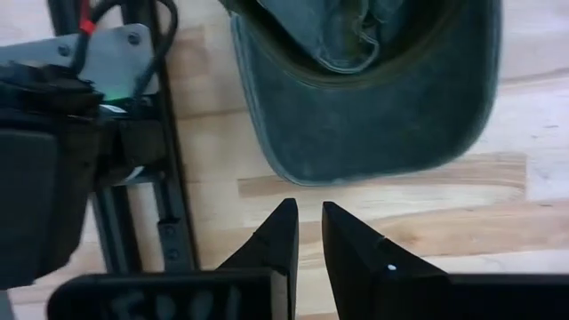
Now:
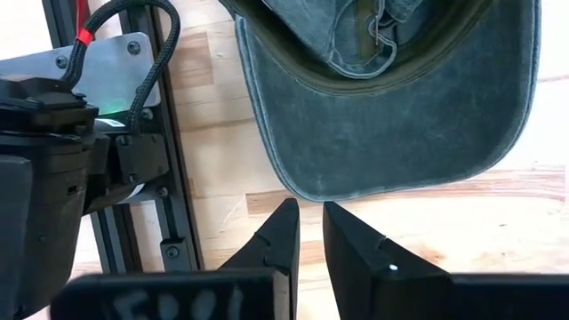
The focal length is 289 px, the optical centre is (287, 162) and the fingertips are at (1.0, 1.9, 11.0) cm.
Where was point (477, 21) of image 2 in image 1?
[449, 25]
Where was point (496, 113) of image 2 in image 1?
[465, 107]
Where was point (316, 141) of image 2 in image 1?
[304, 131]
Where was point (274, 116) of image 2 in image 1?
[265, 106]
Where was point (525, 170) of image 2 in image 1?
[490, 160]
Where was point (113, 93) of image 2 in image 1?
[114, 81]
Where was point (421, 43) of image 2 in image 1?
[401, 42]
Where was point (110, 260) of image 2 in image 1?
[109, 239]
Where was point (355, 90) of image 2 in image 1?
[340, 83]
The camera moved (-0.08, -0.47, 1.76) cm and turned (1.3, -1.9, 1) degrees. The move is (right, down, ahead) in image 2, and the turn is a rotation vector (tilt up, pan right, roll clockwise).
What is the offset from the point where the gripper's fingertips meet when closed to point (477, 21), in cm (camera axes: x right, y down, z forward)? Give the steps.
Match in image 1: (449, 25)
Lens distortion: small
With the camera's turn undone = (449, 25) rotated by (-1.3, 1.9, -1) degrees = (458, 28)
Parallax in x = 458 − 477 = -19 px
Pixels from centre = 458 − 287 = 171 px
Depth = (focal length × move right − pixels from centre × move ahead) / parallax = (289 × (-0.08) − 171 × 1.76) / (-19) = (-23.12 − 300.96) / (-19) = -324.08 / (-19) = 17.1 cm
Right of the camera ≈ 11.5 cm
Down from the camera ≈ -8.5 cm
From the fingertips = (right, down, depth) − fingertips = (11.5, -8.5, 17.1) − (1.0, 1.9, 11.0) = (10.5, -10.4, 6.1) cm
If I closed now, would that point be between the fingertips? no
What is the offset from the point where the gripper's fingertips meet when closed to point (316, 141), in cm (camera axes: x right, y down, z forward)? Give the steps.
Match in image 1: (304, 131)
Lens distortion: small
With the camera's turn undone = (304, 131) rotated by (-1.3, 1.9, -1) degrees = (313, 137)
Parallax in y = 137 − 141 = -4 px, too small to triangulate
Depth by eye ≈ 19.8 cm
Right of the camera = (x − centre x) × depth / focal length = (316 − 287) × 19.8 / 289 = 2.0 cm
Down from the camera = (y − centre y) × depth / focal length = (141 − 162) × 19.8 / 289 = -1.4 cm
From the fingertips = (right, down, depth) − fingertips = (2.0, -1.4, 19.8) − (1.0, 1.9, 11.0) = (1.0, -3.3, 8.8) cm
If I closed now, would that point be between the fingertips? no
